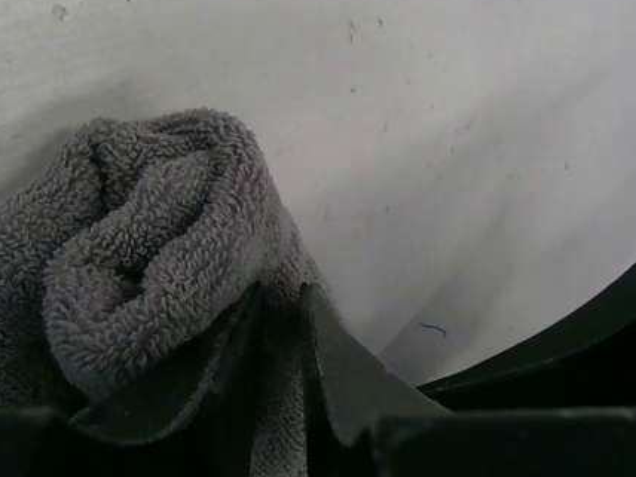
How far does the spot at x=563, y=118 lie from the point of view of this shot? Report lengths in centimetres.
About 31.3 centimetres.
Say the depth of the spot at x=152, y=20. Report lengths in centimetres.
About 14.7 centimetres.
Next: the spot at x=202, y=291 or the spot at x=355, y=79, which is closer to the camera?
The spot at x=202, y=291.
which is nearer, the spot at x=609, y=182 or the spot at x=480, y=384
The spot at x=480, y=384.
